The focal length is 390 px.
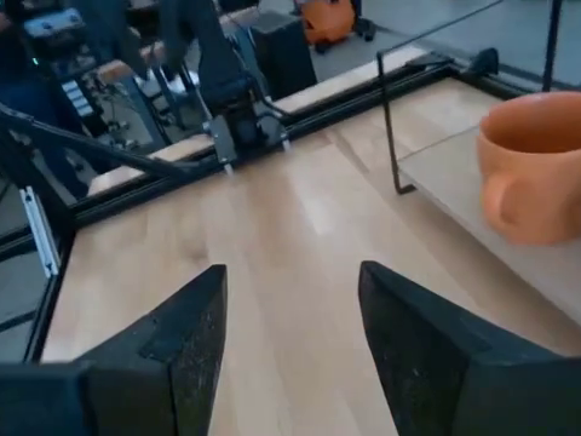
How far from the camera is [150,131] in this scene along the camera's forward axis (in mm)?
1999

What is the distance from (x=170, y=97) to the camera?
3.06 m

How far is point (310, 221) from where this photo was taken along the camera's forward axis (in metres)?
0.52

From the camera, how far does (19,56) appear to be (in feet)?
5.49

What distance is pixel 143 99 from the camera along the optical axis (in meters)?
1.88

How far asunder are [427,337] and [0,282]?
271.9 centimetres

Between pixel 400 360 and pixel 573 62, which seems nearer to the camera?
pixel 400 360

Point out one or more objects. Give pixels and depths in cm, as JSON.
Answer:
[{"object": "orange mug", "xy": [547, 164], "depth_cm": 27.5}]

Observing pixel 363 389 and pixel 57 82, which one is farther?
pixel 57 82

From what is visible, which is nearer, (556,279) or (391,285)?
(391,285)

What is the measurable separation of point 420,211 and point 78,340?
44.0cm

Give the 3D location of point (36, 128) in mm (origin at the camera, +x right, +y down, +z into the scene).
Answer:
(-384, -135, 564)

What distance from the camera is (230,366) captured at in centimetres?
38.0

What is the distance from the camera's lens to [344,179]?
0.56 meters

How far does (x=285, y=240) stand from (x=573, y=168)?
30.1 centimetres

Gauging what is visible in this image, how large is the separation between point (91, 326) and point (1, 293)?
2.10 meters

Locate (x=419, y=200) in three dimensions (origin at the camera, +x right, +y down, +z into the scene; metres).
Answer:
(0.153, -0.021, 0.489)

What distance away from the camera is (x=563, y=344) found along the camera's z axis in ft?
1.05
